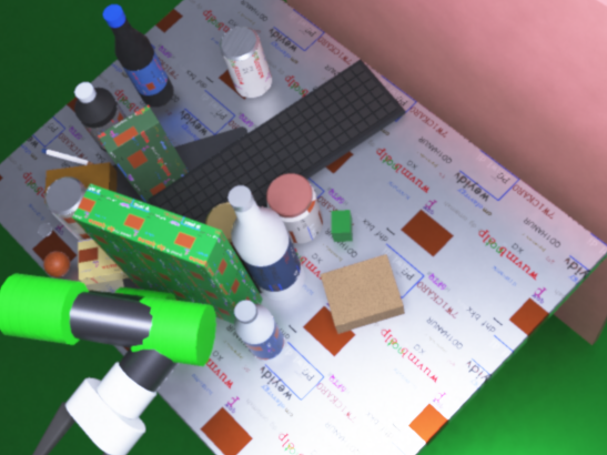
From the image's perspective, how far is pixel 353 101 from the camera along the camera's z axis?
1.518m

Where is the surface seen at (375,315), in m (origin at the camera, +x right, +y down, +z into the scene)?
(0.108, 0.132, 1.344)

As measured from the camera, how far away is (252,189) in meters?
1.479

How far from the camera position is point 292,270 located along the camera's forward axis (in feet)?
4.398

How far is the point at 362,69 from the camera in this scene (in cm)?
153.8

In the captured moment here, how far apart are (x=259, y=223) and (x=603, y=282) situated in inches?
33.93

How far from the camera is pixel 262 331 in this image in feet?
4.141

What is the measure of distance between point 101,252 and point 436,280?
1.773 feet

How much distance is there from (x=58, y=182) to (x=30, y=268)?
3.417 ft

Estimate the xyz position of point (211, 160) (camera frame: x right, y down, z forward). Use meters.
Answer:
(-0.155, -0.113, 1.517)

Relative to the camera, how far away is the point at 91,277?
1.451 m

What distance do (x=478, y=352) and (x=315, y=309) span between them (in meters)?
0.255

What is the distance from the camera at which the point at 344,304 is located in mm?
1351

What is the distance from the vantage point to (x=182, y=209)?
1485mm

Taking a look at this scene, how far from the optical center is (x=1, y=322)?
3.315 ft

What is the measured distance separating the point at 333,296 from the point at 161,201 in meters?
0.347

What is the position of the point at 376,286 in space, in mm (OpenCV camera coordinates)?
(110, 89, 1354)
